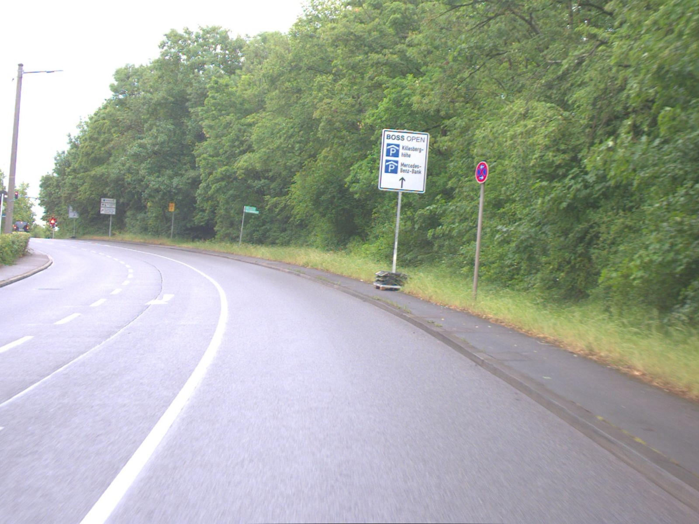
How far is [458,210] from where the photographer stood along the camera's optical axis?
46.4m

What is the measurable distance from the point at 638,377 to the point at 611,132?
12.7 metres

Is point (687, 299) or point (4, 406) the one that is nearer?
point (4, 406)

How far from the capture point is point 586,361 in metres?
17.5

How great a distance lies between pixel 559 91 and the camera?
32154 millimetres

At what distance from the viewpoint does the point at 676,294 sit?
23406 mm

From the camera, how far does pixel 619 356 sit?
56.7 feet

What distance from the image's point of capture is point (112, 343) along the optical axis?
2053 centimetres

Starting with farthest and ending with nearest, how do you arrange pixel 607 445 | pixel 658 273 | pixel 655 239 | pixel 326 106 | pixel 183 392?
1. pixel 326 106
2. pixel 655 239
3. pixel 658 273
4. pixel 183 392
5. pixel 607 445

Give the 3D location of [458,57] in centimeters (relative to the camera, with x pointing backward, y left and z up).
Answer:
(-4311, -316, 586)

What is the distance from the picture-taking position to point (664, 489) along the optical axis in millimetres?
9171

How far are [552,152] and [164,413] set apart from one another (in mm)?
15558

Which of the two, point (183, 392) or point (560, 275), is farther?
point (560, 275)

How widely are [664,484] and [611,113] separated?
19467mm

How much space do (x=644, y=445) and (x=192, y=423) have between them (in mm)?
3771

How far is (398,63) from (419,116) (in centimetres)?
349

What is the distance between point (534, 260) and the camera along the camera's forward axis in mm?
35685

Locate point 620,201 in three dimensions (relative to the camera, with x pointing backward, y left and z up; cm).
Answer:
(-2997, -543, 120)

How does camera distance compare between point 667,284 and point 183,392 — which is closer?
point 183,392

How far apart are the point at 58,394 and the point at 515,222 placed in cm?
2444

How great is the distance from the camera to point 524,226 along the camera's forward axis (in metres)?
35.2

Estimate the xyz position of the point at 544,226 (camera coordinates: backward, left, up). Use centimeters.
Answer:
(-3387, -441, 79)

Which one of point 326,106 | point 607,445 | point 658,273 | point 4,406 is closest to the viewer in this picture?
point 607,445
